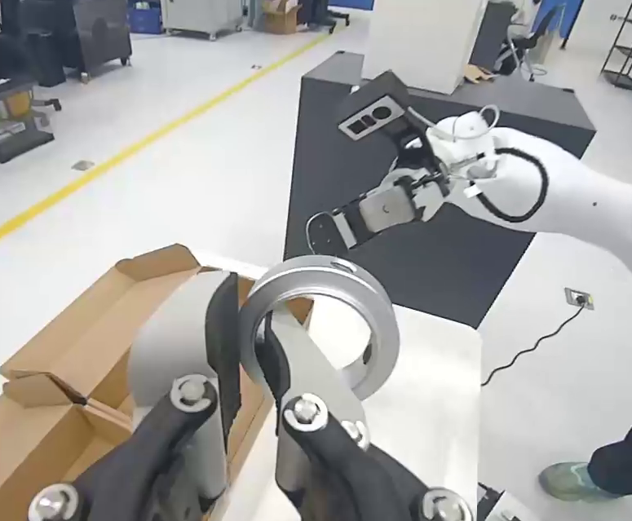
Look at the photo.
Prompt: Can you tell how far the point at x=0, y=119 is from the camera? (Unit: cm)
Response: The depth is 237 centimetres.

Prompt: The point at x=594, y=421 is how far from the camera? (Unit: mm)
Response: Around 1500 millimetres.

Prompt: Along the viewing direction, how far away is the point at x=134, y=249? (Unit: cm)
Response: It's 188 centimetres away.

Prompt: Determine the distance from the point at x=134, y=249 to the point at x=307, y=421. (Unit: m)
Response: 2.02 metres

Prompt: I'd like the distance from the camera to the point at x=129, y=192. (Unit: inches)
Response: About 90 inches.

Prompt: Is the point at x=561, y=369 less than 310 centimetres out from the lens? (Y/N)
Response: Y.

